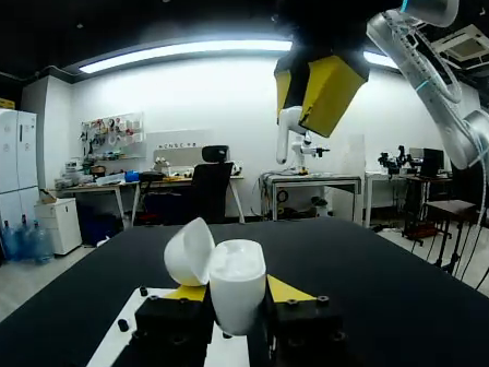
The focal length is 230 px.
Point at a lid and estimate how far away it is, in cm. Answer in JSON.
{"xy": [191, 249], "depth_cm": 10.7}
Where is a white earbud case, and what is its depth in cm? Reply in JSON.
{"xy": [238, 289], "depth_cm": 9.1}
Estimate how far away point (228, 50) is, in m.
2.829
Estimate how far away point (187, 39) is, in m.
2.499
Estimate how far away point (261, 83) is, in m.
2.976
